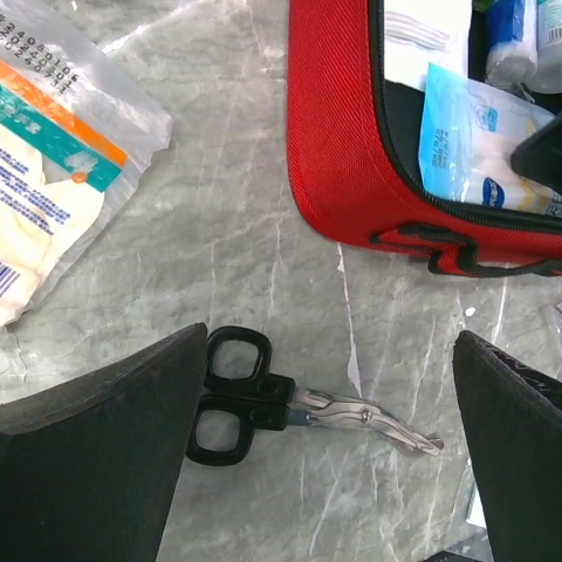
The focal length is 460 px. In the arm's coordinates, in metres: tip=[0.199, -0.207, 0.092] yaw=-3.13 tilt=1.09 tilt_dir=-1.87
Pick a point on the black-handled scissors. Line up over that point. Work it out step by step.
Black-handled scissors: pixel (238, 397)
Going straight down, the gripper lands at: (254, 337)
Gap right in the image ≈ -0.006 m
Gap up in the image ≈ -0.028 m
Image right, in the arm's axes = (cos(yaw), sin(yaw)) = (cos(-3.13), sin(-3.13)) = (-1.000, -0.012)
Image up, in the arm's axes = (-sin(yaw), cos(yaw)) = (0.012, -1.000)
Move = gap right × image right + gap up × image up = -0.006 × (-1.000, -0.012) + (-0.028) × (0.012, -1.000) = (0.006, 0.028) m
New position = tip + move = (0.199, -0.207) + (0.006, 0.028) = (0.205, -0.179) m
Distance to move = √(0.006² + 0.028²) = 0.029 m
Lined up already (within 0.02 m)? 0.029 ≥ 0.02, so no
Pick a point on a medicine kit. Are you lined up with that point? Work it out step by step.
Medicine kit: pixel (338, 153)
Going straight down, the gripper lands at: (254, 337)
Gap right in the image ≈ 0.016 m
Gap up in the image ≈ 0.075 m
Image right, in the arm's axes = (cos(yaw), sin(yaw)) = (cos(-3.13), sin(-3.13)) = (-1.000, -0.012)
Image up, in the arm's axes = (-sin(yaw), cos(yaw)) = (0.012, -1.000)
Move = gap right × image right + gap up × image up = 0.016 × (-1.000, -0.012) + 0.075 × (0.012, -1.000) = (-0.015, -0.075) m
New position = tip + move = (0.199, -0.207) + (-0.015, -0.075) = (0.184, -0.282) m
Distance to move = √((-0.015)² + (-0.075)²) = 0.076 m
Lined up (within 0.02 m)? 0.076 ≥ 0.02, so no
